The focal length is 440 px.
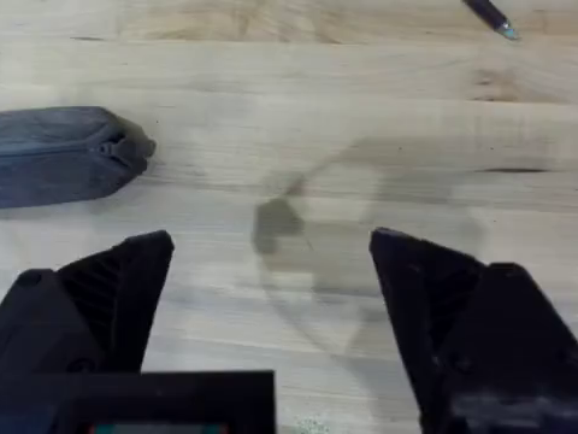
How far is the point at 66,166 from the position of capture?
35.2 cm

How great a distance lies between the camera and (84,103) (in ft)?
1.351

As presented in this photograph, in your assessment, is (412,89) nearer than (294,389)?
Yes

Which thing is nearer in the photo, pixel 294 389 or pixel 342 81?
pixel 342 81

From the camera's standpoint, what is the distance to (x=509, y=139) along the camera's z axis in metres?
0.387

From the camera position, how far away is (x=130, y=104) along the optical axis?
0.408m

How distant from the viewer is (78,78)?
0.410 m

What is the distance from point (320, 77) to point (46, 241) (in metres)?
0.309

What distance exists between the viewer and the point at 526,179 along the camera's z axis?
0.389 meters

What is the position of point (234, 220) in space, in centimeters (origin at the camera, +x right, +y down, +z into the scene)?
(-5.1, 0.3, 41.1)

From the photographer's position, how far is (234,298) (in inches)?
16.42

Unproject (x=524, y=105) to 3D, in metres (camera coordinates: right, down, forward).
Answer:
(0.200, -0.095, 0.384)

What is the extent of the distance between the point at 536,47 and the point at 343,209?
8.27 inches

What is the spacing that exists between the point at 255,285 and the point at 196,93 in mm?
187

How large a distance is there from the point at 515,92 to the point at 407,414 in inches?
11.87

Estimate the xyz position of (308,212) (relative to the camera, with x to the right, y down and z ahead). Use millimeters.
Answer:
(18, -4, 405)

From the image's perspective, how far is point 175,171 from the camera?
41.1 cm

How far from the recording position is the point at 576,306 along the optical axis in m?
0.395

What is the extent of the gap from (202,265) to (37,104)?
8.85 inches

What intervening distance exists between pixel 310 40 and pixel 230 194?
15.6 cm

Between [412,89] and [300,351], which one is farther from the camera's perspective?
[300,351]
